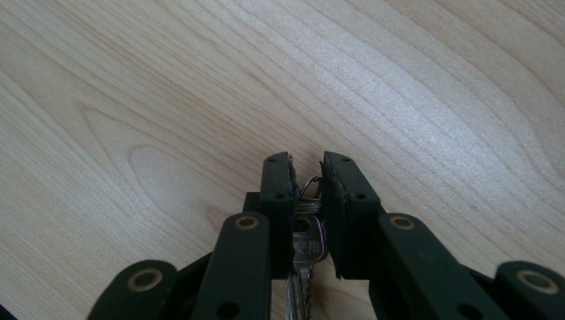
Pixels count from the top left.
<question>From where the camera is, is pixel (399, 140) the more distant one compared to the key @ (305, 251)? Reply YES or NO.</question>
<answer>YES</answer>
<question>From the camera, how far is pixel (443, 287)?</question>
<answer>0.051 metres</answer>
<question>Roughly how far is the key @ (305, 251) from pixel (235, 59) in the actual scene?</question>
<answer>0.080 metres</answer>
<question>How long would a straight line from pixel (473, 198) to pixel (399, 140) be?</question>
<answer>0.037 metres</answer>
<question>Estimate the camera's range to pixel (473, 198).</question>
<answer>0.113 metres</answer>
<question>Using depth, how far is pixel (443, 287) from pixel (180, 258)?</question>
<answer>0.107 metres</answer>
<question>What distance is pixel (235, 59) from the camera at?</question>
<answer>0.119 metres</answer>
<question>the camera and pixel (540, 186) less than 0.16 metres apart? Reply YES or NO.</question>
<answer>YES</answer>
